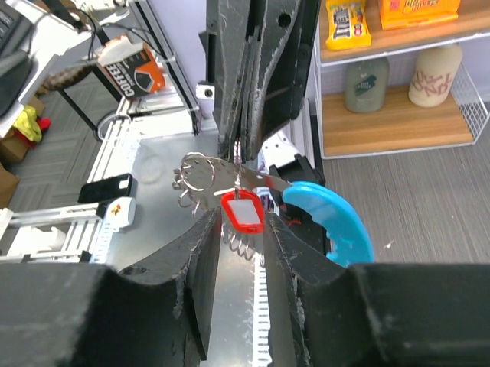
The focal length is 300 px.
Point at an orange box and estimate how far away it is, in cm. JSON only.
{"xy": [399, 13], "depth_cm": 45.7}
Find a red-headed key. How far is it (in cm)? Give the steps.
Position in the image: (243, 210)
Edges: (229, 218), (262, 207)
Size in the image = √((262 - 229)² + (218 - 207)²) = 35 px
Physical size ≈ 1.8 cm
Distance from the camera = focal length · physical size / size in the image = 300 · 1.8 / 35 = 15.4 cm
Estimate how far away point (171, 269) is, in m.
0.076
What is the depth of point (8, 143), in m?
2.099
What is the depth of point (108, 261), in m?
0.644
